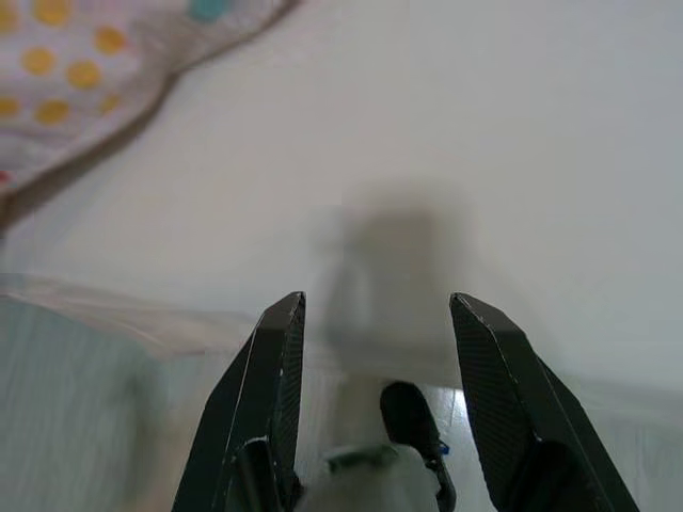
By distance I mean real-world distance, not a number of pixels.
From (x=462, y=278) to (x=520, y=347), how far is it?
0.104 meters

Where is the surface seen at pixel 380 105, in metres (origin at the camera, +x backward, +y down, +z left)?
(-0.212, -0.071, -0.019)

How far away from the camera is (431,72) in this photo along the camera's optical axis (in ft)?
0.696

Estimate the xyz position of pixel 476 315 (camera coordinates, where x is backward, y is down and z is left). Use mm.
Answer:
(-95, 14, -29)

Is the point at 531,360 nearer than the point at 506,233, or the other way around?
the point at 531,360

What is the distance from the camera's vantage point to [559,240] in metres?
0.183

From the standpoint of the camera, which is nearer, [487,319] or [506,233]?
[487,319]

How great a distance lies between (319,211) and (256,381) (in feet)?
0.440

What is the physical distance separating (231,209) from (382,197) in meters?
0.074

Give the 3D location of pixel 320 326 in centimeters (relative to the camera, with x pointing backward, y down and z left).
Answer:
(-19.4, 3.5, 1.0)

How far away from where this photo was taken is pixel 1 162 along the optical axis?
223 mm

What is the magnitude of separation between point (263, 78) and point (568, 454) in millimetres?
213

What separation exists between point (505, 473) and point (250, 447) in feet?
0.150

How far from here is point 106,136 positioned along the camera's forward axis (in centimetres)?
23.0

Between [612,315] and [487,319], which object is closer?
[487,319]

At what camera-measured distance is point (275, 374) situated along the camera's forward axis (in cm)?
7.8

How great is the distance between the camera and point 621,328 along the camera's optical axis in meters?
0.170

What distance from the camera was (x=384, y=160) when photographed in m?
0.205

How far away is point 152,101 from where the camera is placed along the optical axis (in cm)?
22.9

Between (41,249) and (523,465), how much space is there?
0.245m

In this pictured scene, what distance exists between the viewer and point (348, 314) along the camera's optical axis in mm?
191
